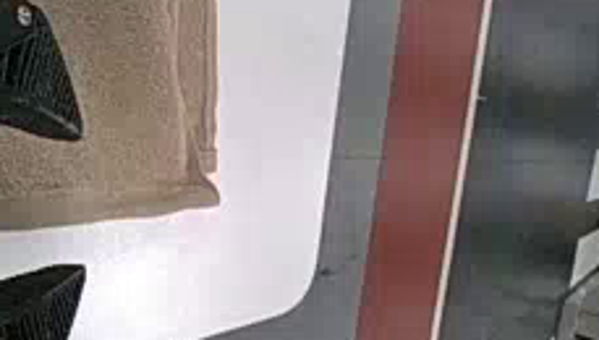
I'd like the distance from the camera to point (x=464, y=257). 3.24m.
closest to cam between point (x=477, y=273) and point (x=270, y=262)? Point (x=270, y=262).
I want to know how far point (x=359, y=19) is from point (x=464, y=257). 1.80m.
What is the depth value of point (x=503, y=320)? 4.15m.
From the camera, how far is point (x=524, y=262)? 4.39m.
Is point (x=359, y=19) less than 0.9m away from where the picture was taken? (yes/no) No.
Give the depth of point (x=477, y=129) relative to the camera. 3.05m.
How far is it from point (x=503, y=320) over to point (x=270, y=262)? 4.16m.
